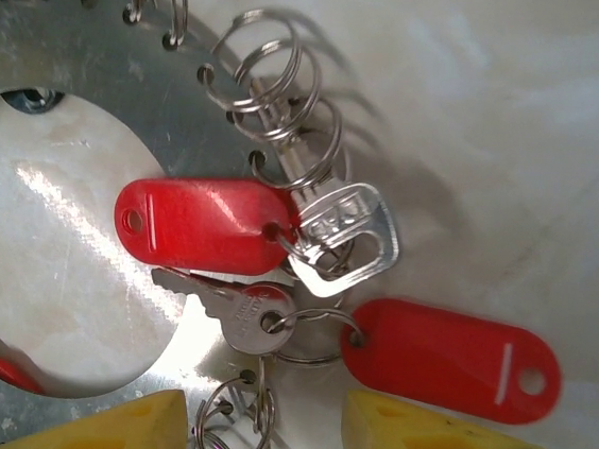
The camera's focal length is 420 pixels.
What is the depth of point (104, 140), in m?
0.11
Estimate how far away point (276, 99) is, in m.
0.10
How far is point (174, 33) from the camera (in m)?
0.10
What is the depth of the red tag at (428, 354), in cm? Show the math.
Real size ~ 5.0 cm
Edges: (341, 333), (561, 388)
Size in pixels = sqrt((561 - 341)**2 + (388 - 333)**2) = 227 px
Depth = focal length * real size / size in pixels = 420 * 5.0 / 227 = 9.3 cm
